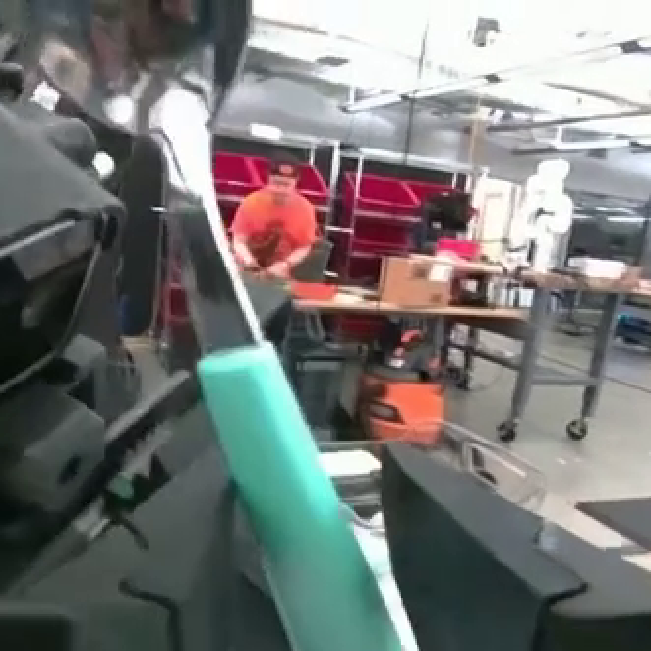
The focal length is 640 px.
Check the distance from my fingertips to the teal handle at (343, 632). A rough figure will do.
Approximately 0.03 m

